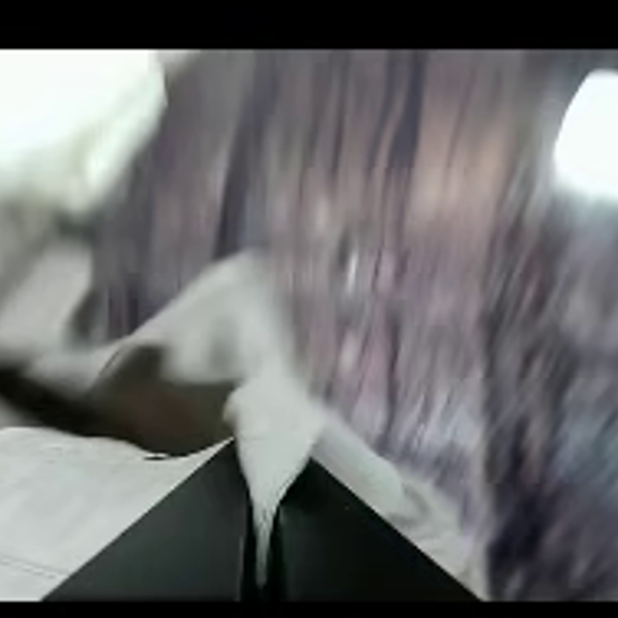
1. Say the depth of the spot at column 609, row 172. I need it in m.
0.367 metres
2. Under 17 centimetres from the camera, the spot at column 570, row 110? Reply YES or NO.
NO
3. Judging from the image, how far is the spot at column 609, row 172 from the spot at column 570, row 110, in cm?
3.6 centimetres
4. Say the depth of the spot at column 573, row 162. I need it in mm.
372 millimetres
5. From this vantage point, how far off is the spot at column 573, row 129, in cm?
37.4 centimetres
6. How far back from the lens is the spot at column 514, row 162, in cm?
37.9 centimetres
